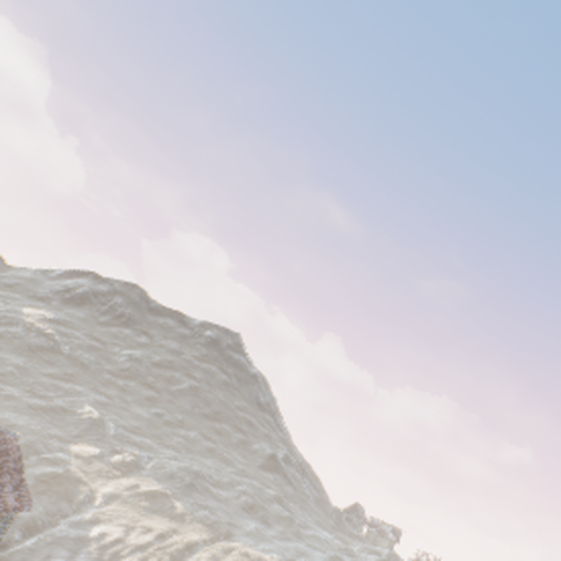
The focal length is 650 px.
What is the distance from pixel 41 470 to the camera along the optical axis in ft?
226

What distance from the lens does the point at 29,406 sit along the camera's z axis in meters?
84.3

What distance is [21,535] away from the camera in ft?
187

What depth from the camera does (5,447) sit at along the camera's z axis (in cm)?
3242

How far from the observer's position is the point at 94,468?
76.7m

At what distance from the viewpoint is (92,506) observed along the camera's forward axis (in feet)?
223

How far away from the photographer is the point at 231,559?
6470 centimetres

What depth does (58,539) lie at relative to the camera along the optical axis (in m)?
58.0

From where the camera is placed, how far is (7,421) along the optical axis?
76546mm
